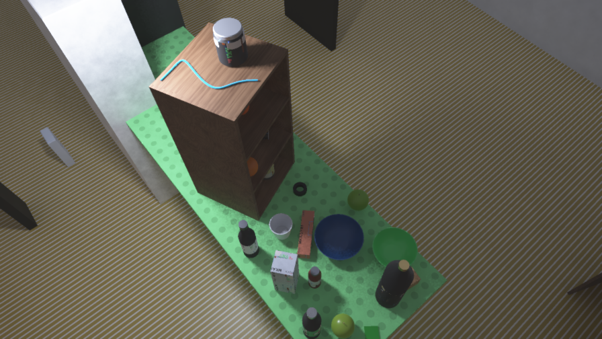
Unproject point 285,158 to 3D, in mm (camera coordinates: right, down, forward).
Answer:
(-66, -47, 1786)

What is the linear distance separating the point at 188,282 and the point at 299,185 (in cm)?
97.7

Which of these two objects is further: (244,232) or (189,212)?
(189,212)

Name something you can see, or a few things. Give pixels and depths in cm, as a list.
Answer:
- bottle (314,277): 142.5 cm
- bowl (338,237): 160.5 cm

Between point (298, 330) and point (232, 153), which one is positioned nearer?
point (232, 153)

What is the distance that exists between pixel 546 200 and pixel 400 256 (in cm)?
143.1

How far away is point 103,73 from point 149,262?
3.618 feet

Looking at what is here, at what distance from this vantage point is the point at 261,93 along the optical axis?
145.3cm

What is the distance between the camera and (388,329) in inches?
56.15

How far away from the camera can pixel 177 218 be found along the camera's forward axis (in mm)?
2477

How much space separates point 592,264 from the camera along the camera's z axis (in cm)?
227.9

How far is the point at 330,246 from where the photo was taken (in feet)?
5.202

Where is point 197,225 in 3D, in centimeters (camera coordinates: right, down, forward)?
(-59.6, 32.4, 245.1)

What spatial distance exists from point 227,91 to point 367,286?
2.745 ft

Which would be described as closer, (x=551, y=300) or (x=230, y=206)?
(x=230, y=206)

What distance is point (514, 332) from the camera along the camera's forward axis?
6.900 ft

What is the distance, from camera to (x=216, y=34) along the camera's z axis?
1156 mm

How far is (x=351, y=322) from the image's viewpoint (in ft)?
4.532
